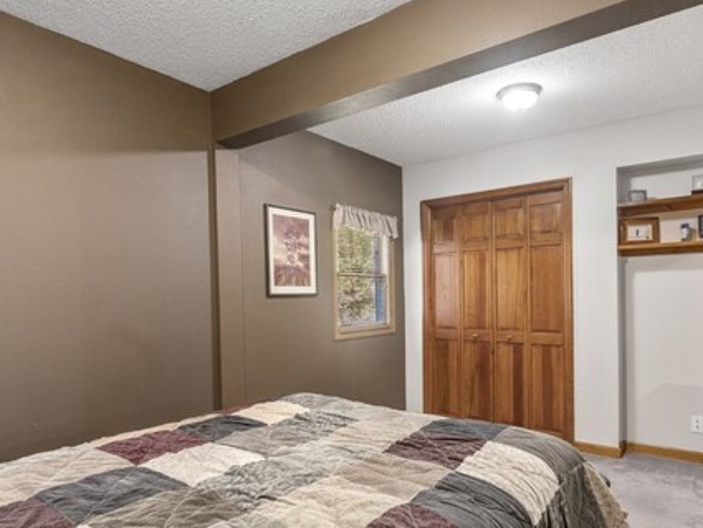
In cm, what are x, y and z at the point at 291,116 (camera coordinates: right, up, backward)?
(-32, 82, -280)

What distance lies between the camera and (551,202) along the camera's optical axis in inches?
159

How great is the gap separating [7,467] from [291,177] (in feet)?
8.54

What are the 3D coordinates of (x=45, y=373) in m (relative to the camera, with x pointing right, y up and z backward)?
(-1.49, -0.54, -2.45)

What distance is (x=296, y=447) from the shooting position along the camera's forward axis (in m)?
1.80

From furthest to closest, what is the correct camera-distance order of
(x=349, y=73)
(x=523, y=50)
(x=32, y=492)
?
(x=349, y=73), (x=523, y=50), (x=32, y=492)

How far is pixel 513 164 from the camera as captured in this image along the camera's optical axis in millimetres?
4189

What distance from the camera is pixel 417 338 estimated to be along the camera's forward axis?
4781 millimetres

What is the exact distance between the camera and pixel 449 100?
3.30m

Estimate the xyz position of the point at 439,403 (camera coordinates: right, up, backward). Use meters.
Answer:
(0.87, -1.38, -4.63)

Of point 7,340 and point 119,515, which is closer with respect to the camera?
point 119,515

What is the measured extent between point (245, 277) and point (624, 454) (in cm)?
323

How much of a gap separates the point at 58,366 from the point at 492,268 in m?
3.36

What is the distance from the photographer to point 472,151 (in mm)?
4427

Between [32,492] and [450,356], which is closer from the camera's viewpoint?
[32,492]

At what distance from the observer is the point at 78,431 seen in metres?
2.54

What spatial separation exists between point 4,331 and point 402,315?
3.29 metres

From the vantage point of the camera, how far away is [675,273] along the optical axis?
3518 mm

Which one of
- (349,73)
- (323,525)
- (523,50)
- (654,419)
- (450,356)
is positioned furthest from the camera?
(450,356)

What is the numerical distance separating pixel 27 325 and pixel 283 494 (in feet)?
5.65

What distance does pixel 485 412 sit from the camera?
14.3 feet

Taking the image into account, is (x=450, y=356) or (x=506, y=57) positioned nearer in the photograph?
(x=506, y=57)

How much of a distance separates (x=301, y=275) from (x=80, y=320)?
5.19 feet
